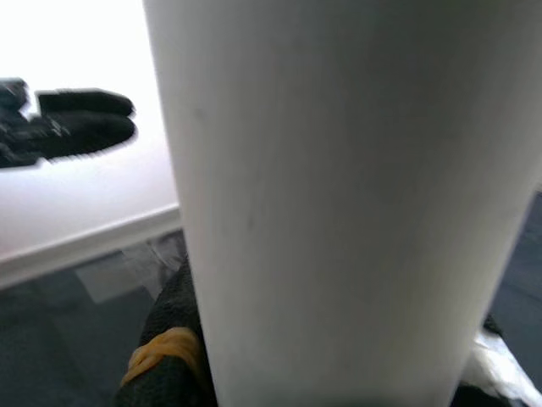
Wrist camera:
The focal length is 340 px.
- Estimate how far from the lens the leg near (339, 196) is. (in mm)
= 47
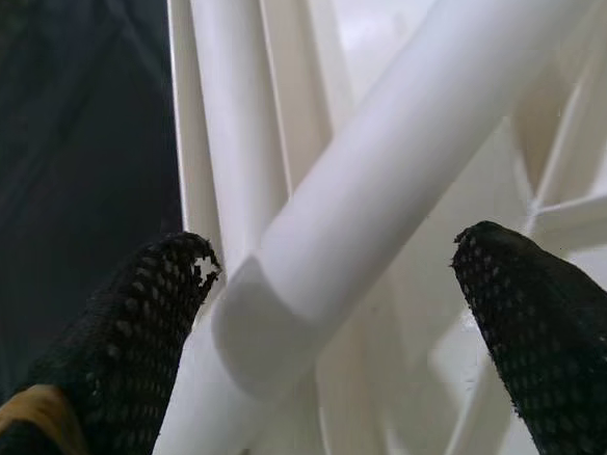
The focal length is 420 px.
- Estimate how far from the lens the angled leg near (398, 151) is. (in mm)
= 99
